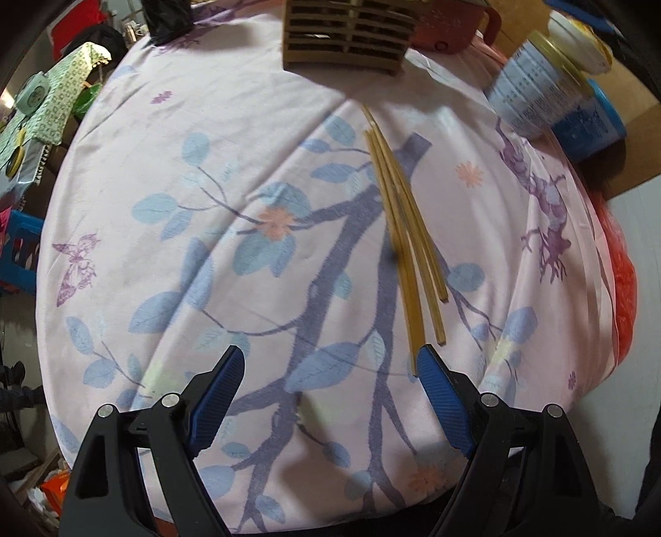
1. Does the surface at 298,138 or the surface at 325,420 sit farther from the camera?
surface at 298,138
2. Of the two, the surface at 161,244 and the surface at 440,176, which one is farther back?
surface at 440,176
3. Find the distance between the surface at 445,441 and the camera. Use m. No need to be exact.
0.17
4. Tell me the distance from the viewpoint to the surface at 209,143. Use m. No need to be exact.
0.18
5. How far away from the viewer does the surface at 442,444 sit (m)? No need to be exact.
0.17
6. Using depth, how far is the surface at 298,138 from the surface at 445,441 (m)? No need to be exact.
0.29
